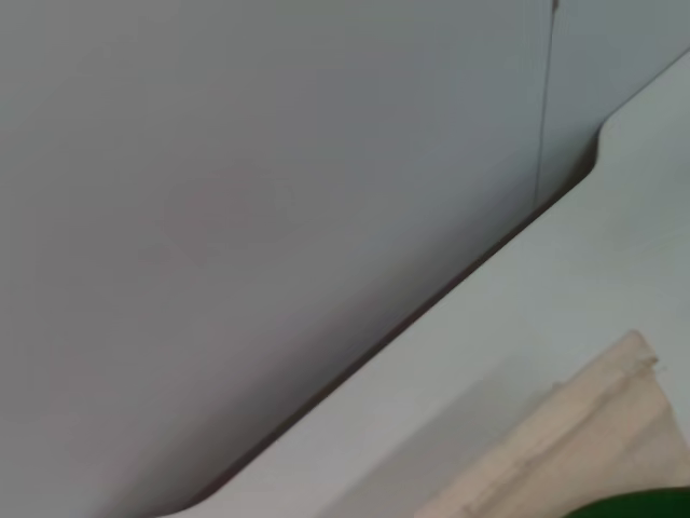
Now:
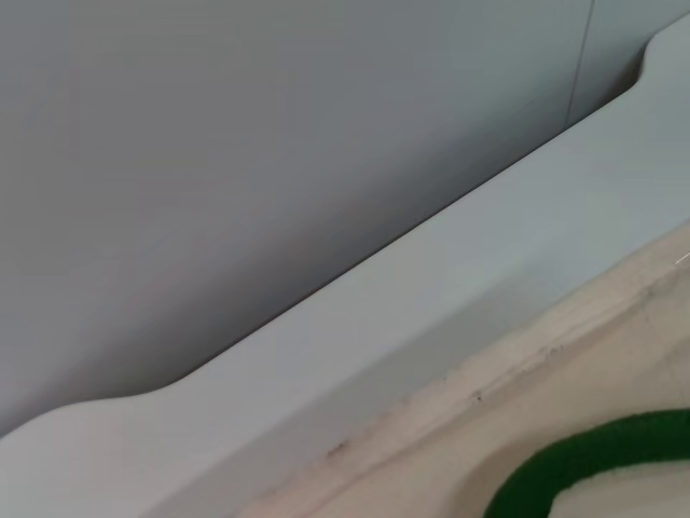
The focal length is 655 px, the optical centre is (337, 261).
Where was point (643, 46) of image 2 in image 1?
[595, 133]
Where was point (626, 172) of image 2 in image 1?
[590, 257]
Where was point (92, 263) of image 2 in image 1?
[128, 405]
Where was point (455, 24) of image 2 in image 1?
[421, 155]
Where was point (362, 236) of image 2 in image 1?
[361, 334]
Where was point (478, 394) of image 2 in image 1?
[468, 507]
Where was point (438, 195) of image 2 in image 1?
[425, 288]
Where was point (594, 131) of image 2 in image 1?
[558, 219]
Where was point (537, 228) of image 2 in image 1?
[515, 318]
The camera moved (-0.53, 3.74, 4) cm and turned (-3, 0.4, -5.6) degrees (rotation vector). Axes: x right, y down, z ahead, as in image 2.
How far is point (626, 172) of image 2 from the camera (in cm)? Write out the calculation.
Same point in image 1: (590, 257)
Lens distortion: small
Corrected for the turn = (590, 257) rotated by (3, -0.4, 5.6) degrees = (586, 247)
Shift in y = 247 - 172 = 75 px
Pixels from centre = 247 - 261 = -14 px
Depth = (focal length · move down - pixels from centre · move ahead) / shift = (655 · 3.74 - (-14) · 4) / 75 = (2449.7 - (-56)) / 75 = 2505.7 / 75 = 33.4 cm
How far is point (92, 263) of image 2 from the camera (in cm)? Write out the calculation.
Same point in image 1: (128, 405)
Lens distortion: small
Corrected for the turn = (128, 405) rotated by (3, -0.4, 5.6) degrees = (114, 349)
Shift in y = 349 - 263 = 86 px
Pixels from centre = 349 - 261 = 88 px
Depth = (focal length · move down - pixels from centre · move ahead) / shift = (655 · 3.74 - 88 · 4) / 86 = (2449.7 - 352) / 86 = 2097.7 / 86 = 24.4 cm
